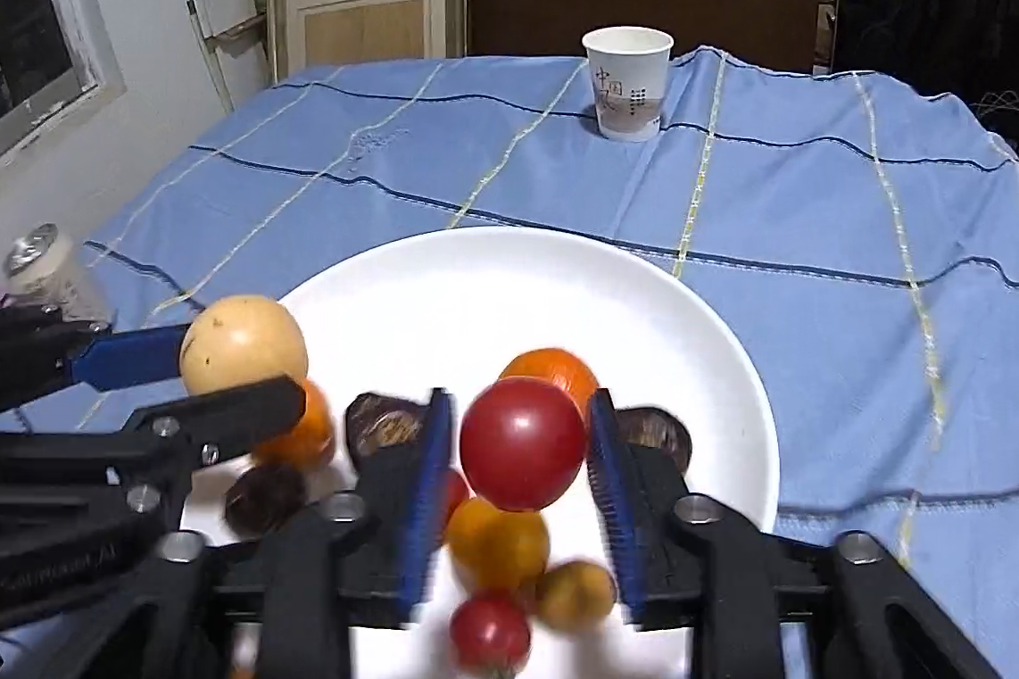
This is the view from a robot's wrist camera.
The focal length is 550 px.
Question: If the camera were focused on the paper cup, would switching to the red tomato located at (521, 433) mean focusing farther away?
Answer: No

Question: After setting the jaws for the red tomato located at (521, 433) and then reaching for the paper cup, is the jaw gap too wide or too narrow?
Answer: Too narrow

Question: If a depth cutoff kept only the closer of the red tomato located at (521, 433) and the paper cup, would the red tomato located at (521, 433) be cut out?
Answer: No

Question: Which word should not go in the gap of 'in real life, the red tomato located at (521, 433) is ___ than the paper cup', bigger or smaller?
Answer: Bigger

